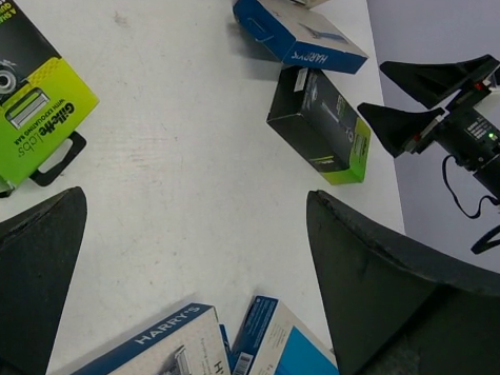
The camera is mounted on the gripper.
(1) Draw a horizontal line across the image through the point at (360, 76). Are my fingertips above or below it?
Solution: below
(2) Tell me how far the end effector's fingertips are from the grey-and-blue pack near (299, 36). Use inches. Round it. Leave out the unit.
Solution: 16
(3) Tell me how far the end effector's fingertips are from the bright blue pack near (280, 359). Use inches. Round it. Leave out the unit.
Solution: 15
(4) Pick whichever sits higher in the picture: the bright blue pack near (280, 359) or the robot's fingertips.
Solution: the robot's fingertips
